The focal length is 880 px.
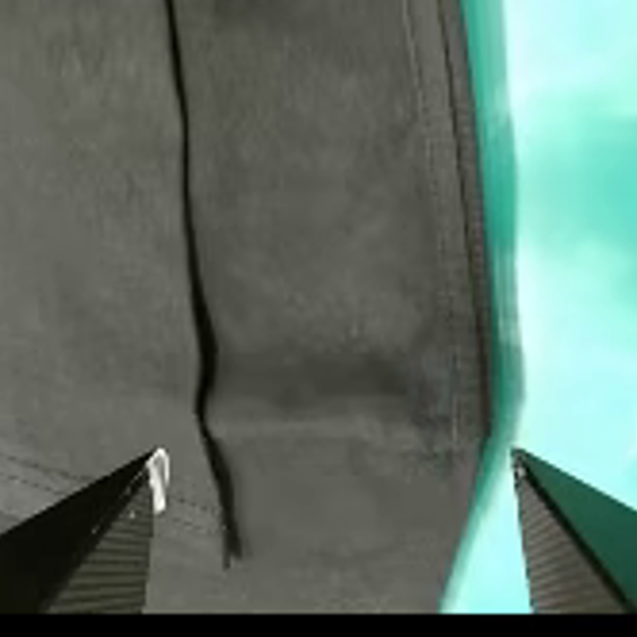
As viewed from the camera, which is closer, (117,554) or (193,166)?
(117,554)

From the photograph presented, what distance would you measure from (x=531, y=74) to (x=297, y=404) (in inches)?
3.88

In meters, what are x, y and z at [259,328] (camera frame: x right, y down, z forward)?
(-0.015, 0.002, 0.219)

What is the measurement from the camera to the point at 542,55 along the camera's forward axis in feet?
0.553

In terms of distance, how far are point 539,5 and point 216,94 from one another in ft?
0.232

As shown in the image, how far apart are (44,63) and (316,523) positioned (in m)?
0.138

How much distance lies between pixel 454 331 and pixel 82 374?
11.1 centimetres

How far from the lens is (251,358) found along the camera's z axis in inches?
8.81

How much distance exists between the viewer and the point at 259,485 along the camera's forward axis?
0.242 meters

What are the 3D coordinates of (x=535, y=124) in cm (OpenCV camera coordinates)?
(4.2, -3.8, 17.5)

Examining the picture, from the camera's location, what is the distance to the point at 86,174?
22.0 centimetres

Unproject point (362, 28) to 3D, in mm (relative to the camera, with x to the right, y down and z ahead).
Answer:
(9, -58, 177)

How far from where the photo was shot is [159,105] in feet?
0.667

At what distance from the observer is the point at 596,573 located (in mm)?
126

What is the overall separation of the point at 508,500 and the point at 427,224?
0.072 meters

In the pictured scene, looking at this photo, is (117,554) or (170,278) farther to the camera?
(170,278)

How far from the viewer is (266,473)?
0.783ft

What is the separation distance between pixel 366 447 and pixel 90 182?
9.6cm

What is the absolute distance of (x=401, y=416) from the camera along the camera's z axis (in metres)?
0.213

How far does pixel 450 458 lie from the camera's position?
8.39 inches

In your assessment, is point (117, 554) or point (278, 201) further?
point (278, 201)
